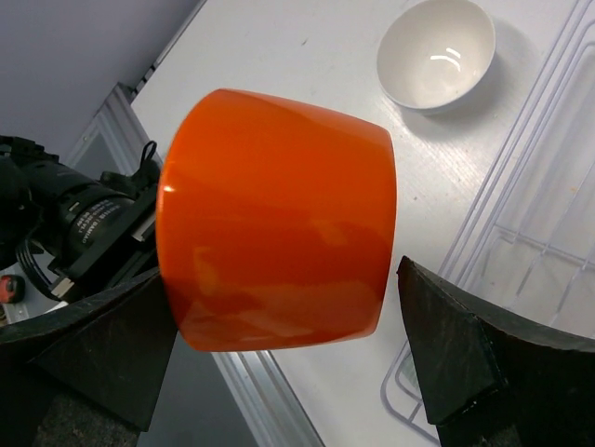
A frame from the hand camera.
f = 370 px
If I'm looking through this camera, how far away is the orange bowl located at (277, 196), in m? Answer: 0.119 metres
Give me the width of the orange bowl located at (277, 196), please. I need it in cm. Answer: 7.8 centimetres
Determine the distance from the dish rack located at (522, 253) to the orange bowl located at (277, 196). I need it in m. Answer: 0.348 metres
